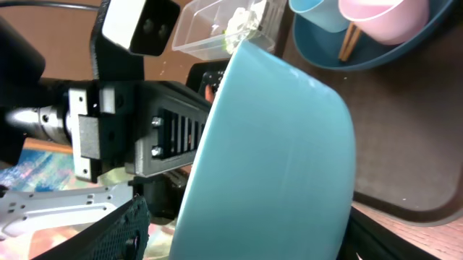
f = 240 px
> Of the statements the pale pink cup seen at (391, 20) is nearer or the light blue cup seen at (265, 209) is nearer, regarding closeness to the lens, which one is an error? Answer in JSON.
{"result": "the pale pink cup is nearer"}
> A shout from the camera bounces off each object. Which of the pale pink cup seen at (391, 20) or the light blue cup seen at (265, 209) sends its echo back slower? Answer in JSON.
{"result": "the pale pink cup"}
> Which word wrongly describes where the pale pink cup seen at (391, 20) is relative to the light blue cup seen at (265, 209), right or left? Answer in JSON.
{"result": "left"}
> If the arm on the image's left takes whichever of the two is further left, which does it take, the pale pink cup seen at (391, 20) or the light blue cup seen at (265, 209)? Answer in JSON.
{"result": "the light blue cup"}
